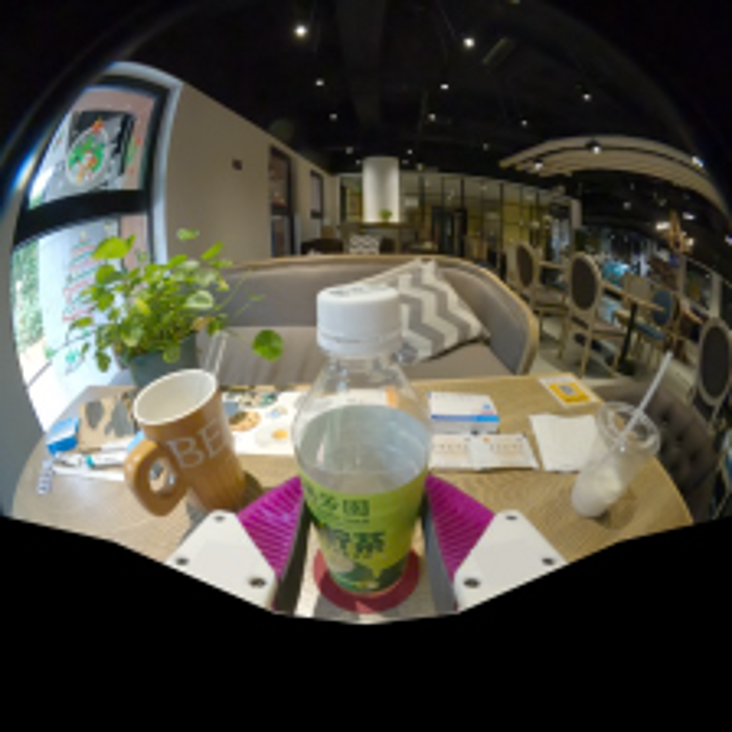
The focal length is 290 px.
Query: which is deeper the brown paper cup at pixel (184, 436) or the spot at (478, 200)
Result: The spot at (478, 200)
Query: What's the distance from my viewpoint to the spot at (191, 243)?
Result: 158.4 cm
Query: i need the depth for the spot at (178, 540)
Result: 19.0 cm
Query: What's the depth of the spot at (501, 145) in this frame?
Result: 341.3 cm
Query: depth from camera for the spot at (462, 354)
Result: 105.8 cm
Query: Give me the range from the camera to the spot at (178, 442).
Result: 18.2 cm
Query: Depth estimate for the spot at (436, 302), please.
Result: 109.7 cm
